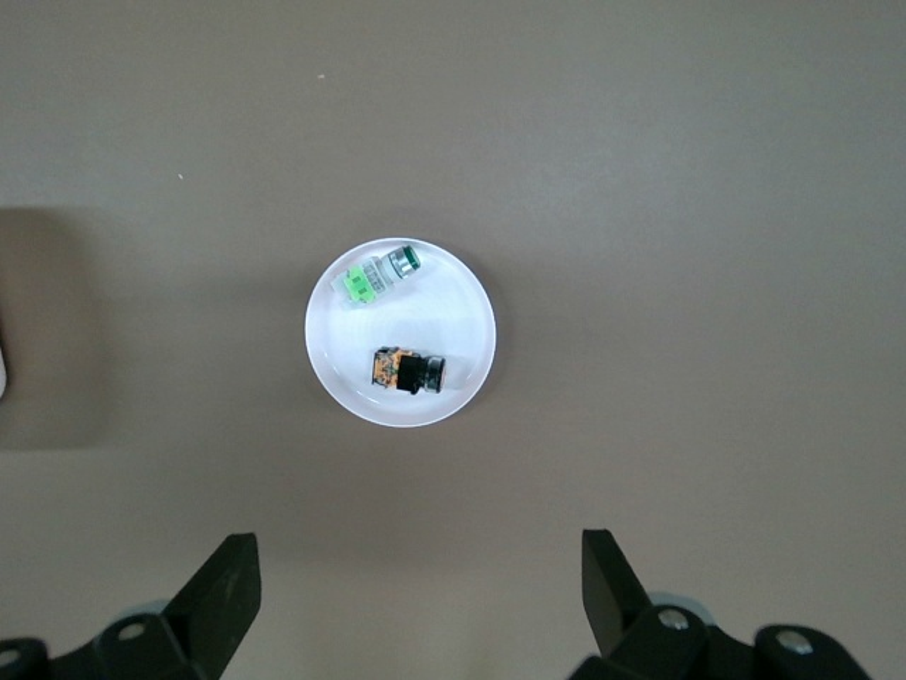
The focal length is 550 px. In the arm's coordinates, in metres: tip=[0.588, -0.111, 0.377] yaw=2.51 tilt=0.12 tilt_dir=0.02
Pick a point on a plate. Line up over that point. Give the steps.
Plate: pixel (435, 312)
Spot straight below the gripper: (479, 330)
Gap right in the image ≈ -0.044 m
Gap up in the image ≈ 0.018 m
Image right, in the arm's axes = (cos(yaw), sin(yaw)) = (cos(2.51), sin(2.51)) = (-0.807, 0.590)
Image up, in the arm's axes = (-sin(yaw), cos(yaw)) = (-0.590, -0.807)
Move = gap right × image right + gap up × image up = -0.044 × (-0.807, 0.590) + 0.018 × (-0.590, -0.807) = (0.025, -0.040) m
Target = tip + move = (0.588, -0.111) + (0.025, -0.040) = (0.613, -0.151) m
Length of the move = √(0.025² + (-0.040)²) = 0.047 m
Lined up to begin with (within 0.02 m)? 0.047 ≥ 0.02, so no
